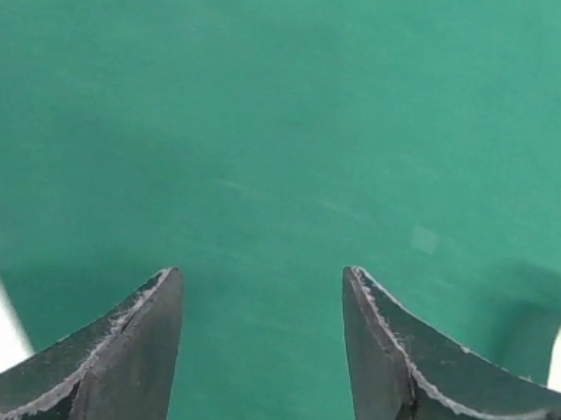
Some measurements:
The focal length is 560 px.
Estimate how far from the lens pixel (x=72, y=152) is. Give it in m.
0.203 m

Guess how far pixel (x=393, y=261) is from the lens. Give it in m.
0.254 m

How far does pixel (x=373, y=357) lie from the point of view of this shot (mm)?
100 mm

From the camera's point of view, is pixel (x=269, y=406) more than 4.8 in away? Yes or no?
yes

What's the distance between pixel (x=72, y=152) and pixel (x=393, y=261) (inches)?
5.7 in

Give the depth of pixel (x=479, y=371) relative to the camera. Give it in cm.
8.1 cm

